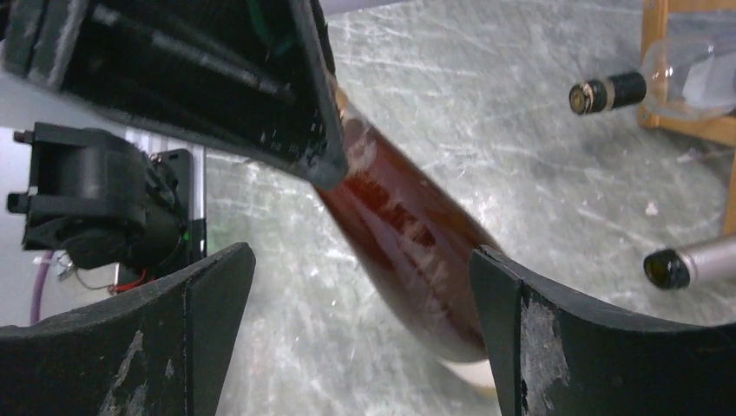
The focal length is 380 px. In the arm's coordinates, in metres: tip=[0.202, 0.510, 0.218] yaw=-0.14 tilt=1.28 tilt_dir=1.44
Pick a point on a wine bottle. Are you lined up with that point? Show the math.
Wine bottle: at (412, 234)
Going straight down, the gripper lands at: (360, 254)
Error right in the picture ≈ 0.021 m
Error up in the picture ≈ 0.006 m
Picture right, in the arm's axes = (cos(yaw), sin(yaw)) = (cos(-0.14), sin(-0.14)) = (0.990, -0.140)
Picture up, in the arm's axes = (-sin(yaw), cos(yaw)) = (0.140, 0.990)
Move = error right × picture right + error up × picture up = 0.021 × (0.990, -0.140) + 0.006 × (0.140, 0.990) = (0.022, 0.003) m
New position = tip + move = (0.202, 0.510) + (0.022, 0.003) = (0.224, 0.513) m
Length of the move = √(0.022² + 0.003²) = 0.022 m
Lined up (within 0.02 m)? 0.022 ≥ 0.02, so no
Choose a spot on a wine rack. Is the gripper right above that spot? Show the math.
Wine rack: at (716, 130)
Going straight down, the gripper lands at: (360, 254)
Error right in the picture ≈ 0.293 m
Error up in the picture ≈ 0.143 m
Picture right, in the arm's axes = (cos(yaw), sin(yaw)) = (cos(-0.14), sin(-0.14)) = (0.990, -0.140)
Picture up, in the arm's axes = (-sin(yaw), cos(yaw)) = (0.140, 0.990)
Move = error right × picture right + error up × picture up = 0.293 × (0.990, -0.140) + 0.143 × (0.140, 0.990) = (0.310, 0.101) m
New position = tip + move = (0.202, 0.510) + (0.310, 0.101) = (0.512, 0.611) m
Length of the move = √(0.310² + 0.101²) = 0.326 m
Lined up (within 0.02 m)? 0.326 ≥ 0.02, so no
